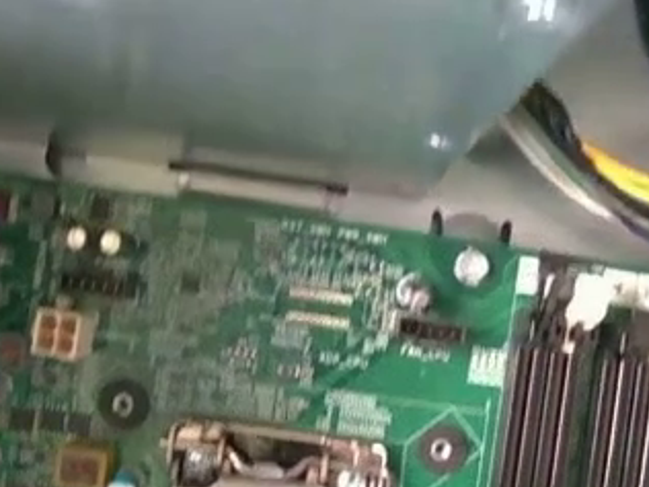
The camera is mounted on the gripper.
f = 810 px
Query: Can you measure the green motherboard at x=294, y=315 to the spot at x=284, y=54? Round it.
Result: approx. 4 inches
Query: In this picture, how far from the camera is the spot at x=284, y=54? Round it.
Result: approx. 4 inches
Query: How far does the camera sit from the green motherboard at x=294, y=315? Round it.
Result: approx. 7 inches
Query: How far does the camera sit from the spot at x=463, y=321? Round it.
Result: approx. 7 inches
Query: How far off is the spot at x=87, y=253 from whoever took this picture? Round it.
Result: approx. 7 inches
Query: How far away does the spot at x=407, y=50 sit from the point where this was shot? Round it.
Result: approx. 3 inches
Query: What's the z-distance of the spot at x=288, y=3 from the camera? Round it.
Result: approx. 3 inches
